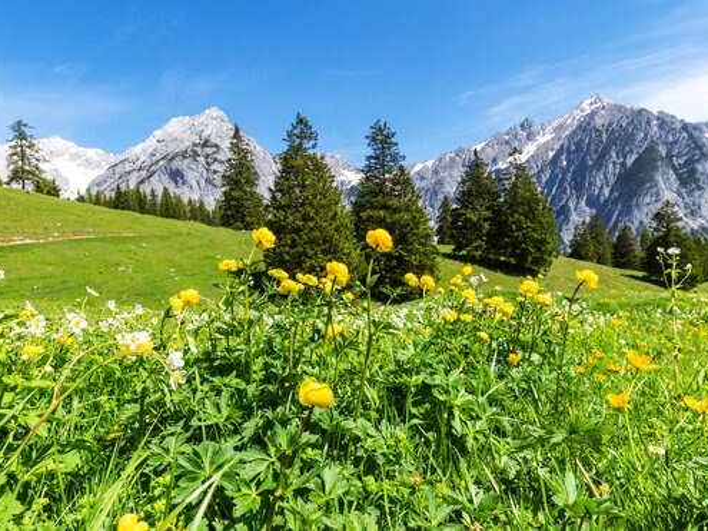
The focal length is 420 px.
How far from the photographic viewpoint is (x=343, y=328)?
2.82 m

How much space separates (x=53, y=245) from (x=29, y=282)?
8.35 metres

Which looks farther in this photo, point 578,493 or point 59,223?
point 59,223

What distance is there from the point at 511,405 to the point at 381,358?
901mm

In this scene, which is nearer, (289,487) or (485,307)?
(289,487)

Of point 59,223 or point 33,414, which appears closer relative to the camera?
point 33,414

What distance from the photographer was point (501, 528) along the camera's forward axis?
1.64 m

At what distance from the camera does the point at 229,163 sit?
2004 inches

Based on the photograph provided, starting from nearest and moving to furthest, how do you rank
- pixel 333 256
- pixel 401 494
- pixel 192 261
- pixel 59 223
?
pixel 401 494
pixel 333 256
pixel 192 261
pixel 59 223

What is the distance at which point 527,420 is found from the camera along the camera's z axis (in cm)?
255

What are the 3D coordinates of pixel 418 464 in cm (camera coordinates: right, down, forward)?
(32, 99, 208)

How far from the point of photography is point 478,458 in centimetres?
216

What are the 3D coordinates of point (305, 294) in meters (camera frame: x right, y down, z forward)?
(-0.36, 0.21, 3.17)

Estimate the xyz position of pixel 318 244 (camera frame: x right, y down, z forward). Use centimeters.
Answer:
(-197, -121, 2347)

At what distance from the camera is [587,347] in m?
4.28

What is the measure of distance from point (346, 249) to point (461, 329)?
20176 millimetres

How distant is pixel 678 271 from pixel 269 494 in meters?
2.53

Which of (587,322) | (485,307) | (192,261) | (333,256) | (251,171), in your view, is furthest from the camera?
(251,171)

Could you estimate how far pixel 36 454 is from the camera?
72.7 inches

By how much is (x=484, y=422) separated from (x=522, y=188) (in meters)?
42.5

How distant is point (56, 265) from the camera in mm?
26408

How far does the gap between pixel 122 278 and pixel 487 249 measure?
104ft

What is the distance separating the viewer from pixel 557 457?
2119mm
